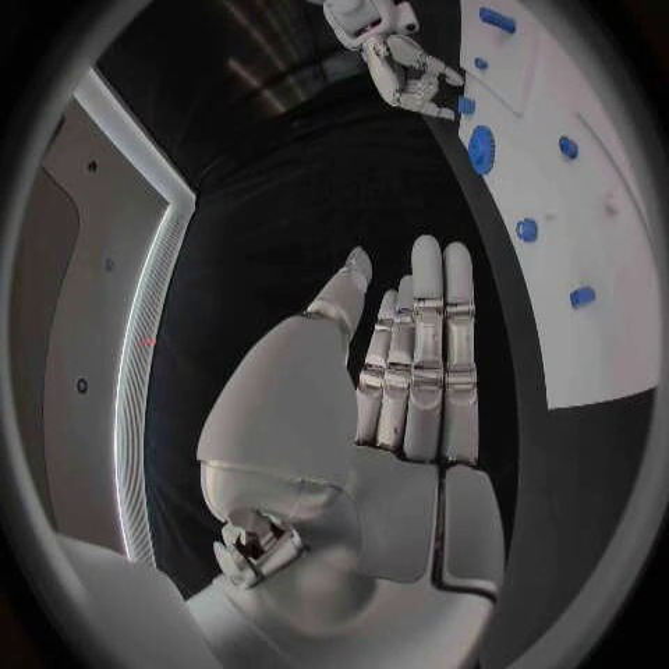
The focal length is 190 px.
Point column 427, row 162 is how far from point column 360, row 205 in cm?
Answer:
It's about 42.3 centimeters.
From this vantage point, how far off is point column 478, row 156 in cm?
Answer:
I'd say 16.3 centimeters.
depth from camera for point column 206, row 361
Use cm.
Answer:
Somewhere near 79.2 centimeters.
